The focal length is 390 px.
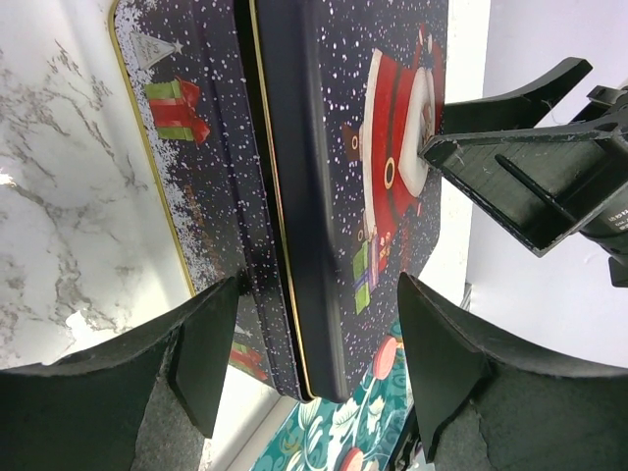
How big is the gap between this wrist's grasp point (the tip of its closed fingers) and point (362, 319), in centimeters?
2.9

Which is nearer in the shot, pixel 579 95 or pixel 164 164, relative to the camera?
pixel 164 164

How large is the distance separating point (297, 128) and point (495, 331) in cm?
7.2

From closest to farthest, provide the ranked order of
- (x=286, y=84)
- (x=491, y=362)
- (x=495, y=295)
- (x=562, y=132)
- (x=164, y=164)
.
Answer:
(x=491, y=362) < (x=286, y=84) < (x=164, y=164) < (x=562, y=132) < (x=495, y=295)

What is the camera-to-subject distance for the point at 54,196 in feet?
0.40

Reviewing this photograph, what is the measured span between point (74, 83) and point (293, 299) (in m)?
0.10

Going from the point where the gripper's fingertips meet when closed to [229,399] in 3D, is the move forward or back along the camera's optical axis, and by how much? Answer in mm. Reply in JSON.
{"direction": "forward", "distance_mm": 62}

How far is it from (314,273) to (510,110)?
20.5cm

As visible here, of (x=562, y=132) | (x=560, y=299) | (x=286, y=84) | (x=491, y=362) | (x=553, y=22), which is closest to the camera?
(x=491, y=362)

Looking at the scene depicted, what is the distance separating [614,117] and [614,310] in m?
0.64

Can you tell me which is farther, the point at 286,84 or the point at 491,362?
the point at 286,84

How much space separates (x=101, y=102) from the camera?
127 mm

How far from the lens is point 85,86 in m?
0.12

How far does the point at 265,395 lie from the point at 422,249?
13.4 cm

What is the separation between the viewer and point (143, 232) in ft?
0.49

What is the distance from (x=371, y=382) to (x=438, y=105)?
27.8cm

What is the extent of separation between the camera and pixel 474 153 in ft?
0.62

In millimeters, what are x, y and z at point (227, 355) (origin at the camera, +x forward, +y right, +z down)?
(131, -32, 41)

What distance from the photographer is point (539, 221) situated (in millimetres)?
198

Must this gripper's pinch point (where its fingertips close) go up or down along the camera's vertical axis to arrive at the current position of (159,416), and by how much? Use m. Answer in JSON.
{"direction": "down", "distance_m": 0.018}

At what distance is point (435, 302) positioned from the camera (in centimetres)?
11.1

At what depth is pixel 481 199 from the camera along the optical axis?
19.7 centimetres

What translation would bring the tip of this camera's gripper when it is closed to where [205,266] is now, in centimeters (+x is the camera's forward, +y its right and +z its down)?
(0.4, -4.4, -0.7)

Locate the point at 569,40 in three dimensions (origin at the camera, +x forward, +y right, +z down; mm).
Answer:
(520, 342, -268)

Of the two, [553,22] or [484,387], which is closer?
[484,387]

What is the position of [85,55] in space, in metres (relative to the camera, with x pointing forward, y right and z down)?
(0.120, -0.074, -0.057)

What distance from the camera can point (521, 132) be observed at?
18.4 centimetres
